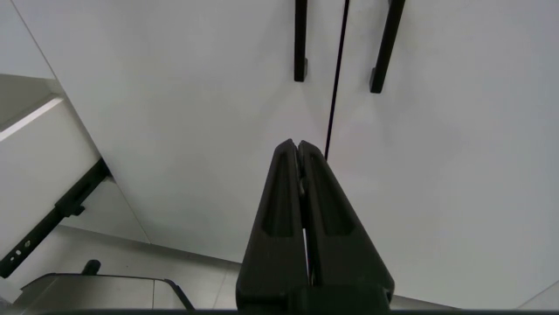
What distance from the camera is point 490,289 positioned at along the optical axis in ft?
1.605

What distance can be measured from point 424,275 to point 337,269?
53.0 cm

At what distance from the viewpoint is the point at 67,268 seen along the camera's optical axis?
0.737 meters

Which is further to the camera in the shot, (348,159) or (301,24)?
(348,159)

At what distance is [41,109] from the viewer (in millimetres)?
410

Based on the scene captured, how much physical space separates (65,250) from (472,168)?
0.955m

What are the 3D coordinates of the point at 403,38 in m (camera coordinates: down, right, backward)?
(-0.110, 0.112, -0.258)

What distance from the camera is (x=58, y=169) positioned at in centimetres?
43.5

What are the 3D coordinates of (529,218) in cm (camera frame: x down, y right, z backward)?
(7.8, 32.6, -36.9)

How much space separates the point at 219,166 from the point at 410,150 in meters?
0.265

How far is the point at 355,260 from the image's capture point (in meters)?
0.069

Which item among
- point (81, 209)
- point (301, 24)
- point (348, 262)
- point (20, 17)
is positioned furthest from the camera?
point (81, 209)

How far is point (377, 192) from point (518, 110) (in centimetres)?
18.0

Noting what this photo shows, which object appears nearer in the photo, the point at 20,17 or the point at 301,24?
the point at 301,24

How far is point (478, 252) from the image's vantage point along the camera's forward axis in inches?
17.01

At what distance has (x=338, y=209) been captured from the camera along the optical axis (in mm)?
85

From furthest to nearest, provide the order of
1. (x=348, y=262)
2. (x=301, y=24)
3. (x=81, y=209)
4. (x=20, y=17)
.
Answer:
(x=81, y=209)
(x=20, y=17)
(x=301, y=24)
(x=348, y=262)

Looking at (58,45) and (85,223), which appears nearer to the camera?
(58,45)

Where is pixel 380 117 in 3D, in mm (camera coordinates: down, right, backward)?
(-46, 112, -317)

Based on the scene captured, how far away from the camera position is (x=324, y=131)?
0.346 meters

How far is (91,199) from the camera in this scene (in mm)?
591

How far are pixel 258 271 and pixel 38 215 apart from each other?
49.9cm

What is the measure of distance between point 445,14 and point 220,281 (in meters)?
0.691
